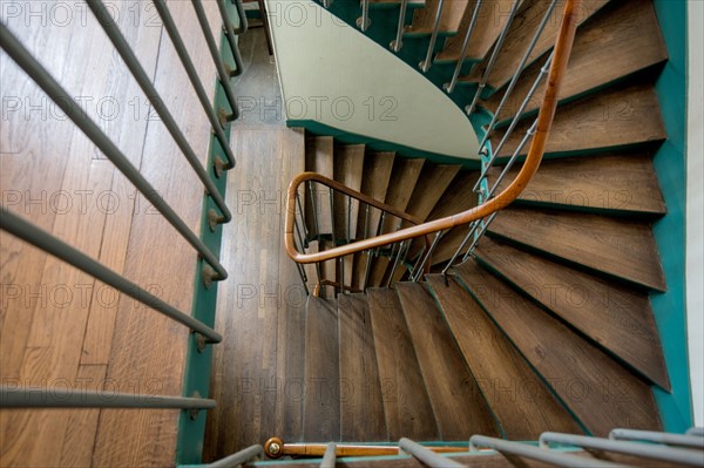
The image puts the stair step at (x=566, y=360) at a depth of 2.04 metres.
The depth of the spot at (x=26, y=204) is 1.25 metres.
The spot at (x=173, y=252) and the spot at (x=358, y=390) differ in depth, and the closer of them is the spot at (x=173, y=252).
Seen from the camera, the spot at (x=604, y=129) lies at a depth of 2.07 metres.
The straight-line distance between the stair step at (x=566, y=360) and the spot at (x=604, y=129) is 0.99 metres.
